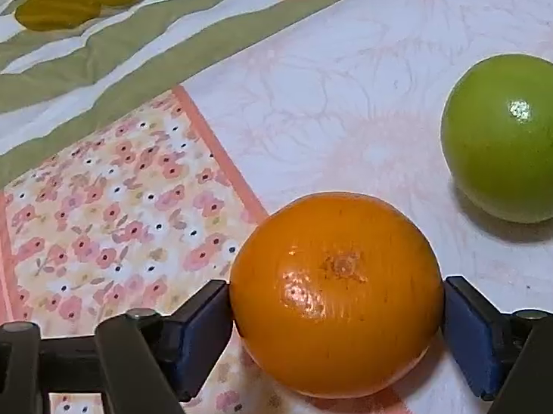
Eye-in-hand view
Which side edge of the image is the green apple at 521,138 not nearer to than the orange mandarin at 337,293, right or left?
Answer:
left
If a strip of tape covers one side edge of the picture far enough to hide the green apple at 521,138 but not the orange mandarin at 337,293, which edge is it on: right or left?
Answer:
right
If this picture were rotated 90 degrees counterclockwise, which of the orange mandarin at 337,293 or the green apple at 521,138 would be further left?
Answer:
the green apple
